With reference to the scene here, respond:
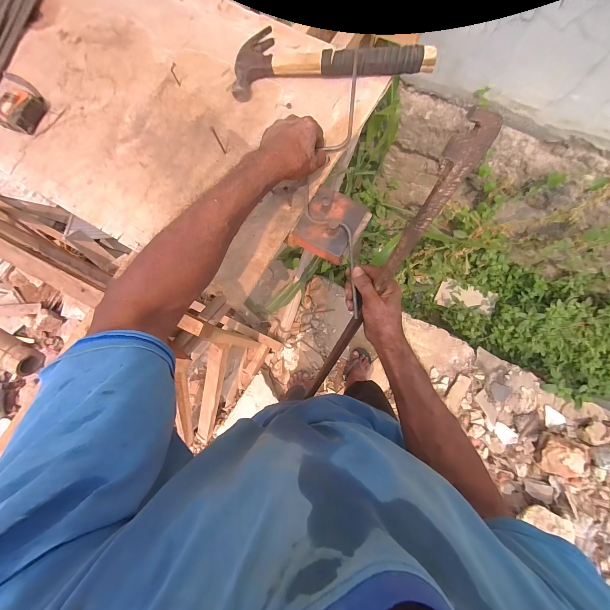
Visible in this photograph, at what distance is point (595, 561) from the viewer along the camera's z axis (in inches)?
41.53

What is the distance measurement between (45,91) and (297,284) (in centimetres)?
86.3

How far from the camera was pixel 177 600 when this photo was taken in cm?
12.6

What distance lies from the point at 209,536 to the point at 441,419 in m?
0.324

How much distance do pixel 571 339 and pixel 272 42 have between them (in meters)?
1.848

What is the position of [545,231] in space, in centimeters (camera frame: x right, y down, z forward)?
(106.9, -32.8, 125.1)

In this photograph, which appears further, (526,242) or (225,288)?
(526,242)

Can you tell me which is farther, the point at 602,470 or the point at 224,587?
the point at 602,470

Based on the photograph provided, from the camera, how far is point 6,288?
1428 mm

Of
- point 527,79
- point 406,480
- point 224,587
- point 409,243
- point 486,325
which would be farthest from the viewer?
point 486,325

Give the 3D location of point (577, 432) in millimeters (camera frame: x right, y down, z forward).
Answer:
(1167, 545, 1203)

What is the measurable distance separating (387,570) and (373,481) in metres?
0.109

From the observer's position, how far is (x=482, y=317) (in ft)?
5.274

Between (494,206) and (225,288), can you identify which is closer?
(225,288)

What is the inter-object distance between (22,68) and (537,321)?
2045 mm

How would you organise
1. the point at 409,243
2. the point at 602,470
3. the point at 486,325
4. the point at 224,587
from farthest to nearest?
the point at 486,325
the point at 602,470
the point at 409,243
the point at 224,587

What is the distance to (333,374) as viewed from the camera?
1362 millimetres

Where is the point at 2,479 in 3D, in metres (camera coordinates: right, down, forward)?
(-0.165, 0.095, 0.153)

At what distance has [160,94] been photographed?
20.17 inches

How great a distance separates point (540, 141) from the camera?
106.1 cm

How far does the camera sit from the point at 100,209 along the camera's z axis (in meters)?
0.473

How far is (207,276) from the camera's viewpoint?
1.060 ft
